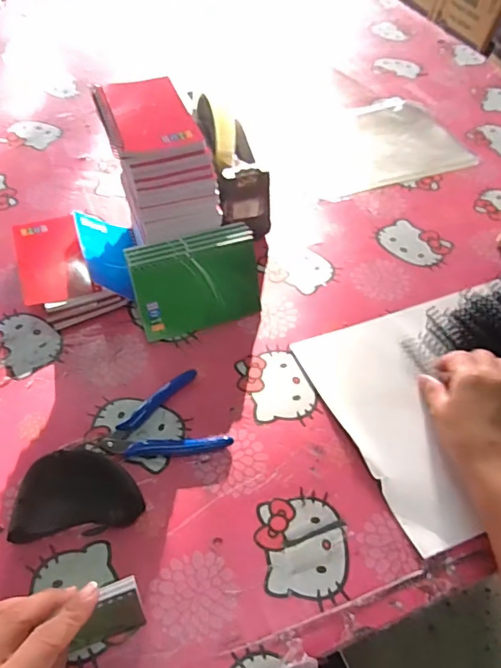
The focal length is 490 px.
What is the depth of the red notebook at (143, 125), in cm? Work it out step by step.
Endpoints: (93, 88), (208, 152)
Actual span ≈ 13.2 cm
Span in pixels = sqrt((208 - 93)^2 + (152 - 88)^2) = 132 px
Distance = focal length * actual span / span in pixels = 490 * 13.2 / 132 = 49.0 cm
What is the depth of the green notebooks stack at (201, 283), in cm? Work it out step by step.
Endpoints: (134, 296), (258, 268)
Actual span ≈ 13.4 cm
Span in pixels = sqrt((258 - 134)^2 + (296 - 268)^2) = 127 px
Distance = focal length * actual span / span in pixels = 490 * 13.4 / 127 = 51.7 cm
